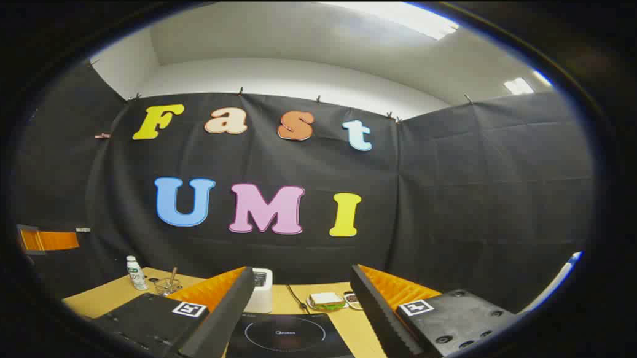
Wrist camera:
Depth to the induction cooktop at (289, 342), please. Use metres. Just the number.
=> 0.264
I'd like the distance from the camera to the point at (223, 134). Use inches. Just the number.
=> 34.5
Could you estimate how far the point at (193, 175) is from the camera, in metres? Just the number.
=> 0.793
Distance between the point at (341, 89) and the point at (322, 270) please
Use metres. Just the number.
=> 1.429
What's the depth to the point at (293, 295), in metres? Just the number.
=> 0.638
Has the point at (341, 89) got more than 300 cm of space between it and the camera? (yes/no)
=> No.
